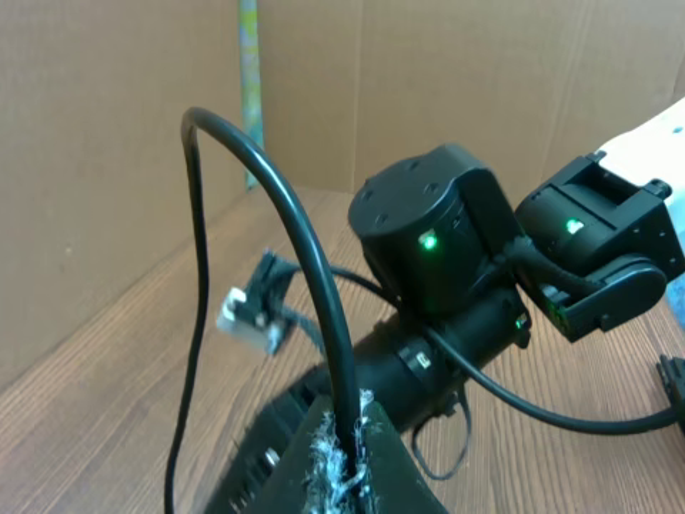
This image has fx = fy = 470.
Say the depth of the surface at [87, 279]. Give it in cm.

62.5 centimetres

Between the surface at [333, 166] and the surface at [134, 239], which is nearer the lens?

the surface at [134, 239]

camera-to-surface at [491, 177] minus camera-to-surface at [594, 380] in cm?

-35.1 centimetres

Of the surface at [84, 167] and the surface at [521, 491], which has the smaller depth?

the surface at [521, 491]

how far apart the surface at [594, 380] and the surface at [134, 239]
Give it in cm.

66.5 centimetres

